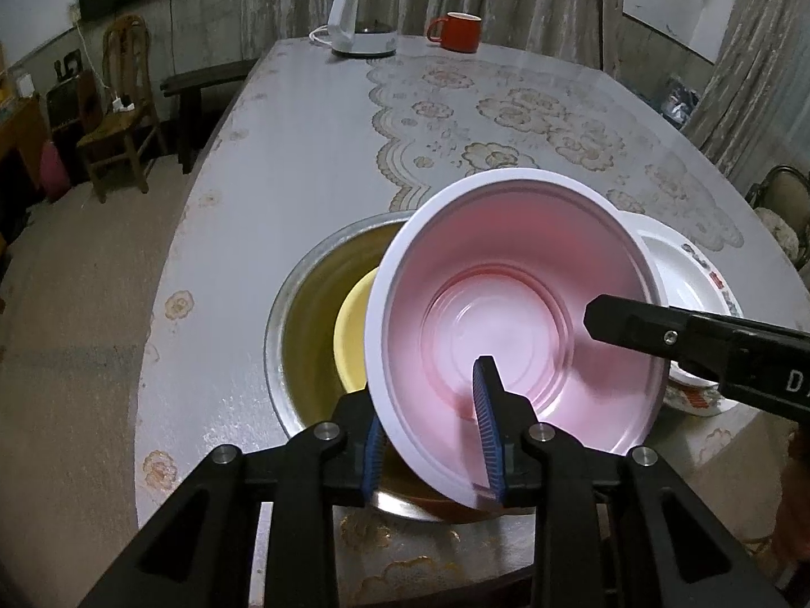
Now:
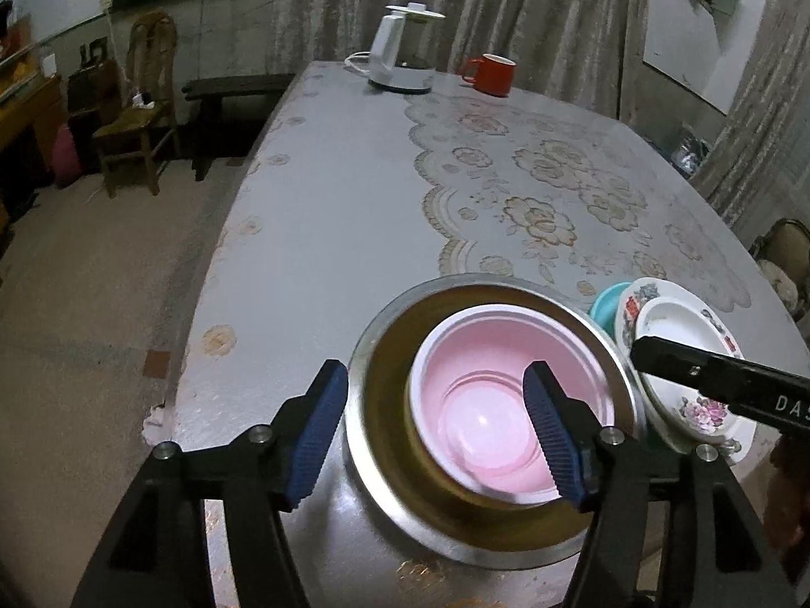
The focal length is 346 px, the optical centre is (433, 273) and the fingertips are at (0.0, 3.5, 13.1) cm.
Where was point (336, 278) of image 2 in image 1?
[287, 235]
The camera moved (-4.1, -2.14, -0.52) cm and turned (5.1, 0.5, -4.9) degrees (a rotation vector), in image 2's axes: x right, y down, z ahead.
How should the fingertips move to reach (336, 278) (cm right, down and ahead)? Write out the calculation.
Same point in image 1: (287, 235)
Lens distortion: too large to triangulate
Depth by eye ≈ 26.5 cm
Right of the camera ≈ -7.7 cm
Down from the camera ≈ 0.4 cm
Offset = (right, down, depth) − fingertips = (-7.7, 0.4, 26.5) − (0.0, 3.5, 13.1) = (-7.7, -3.1, 13.4) cm
Is that point where the fingertips would close? no
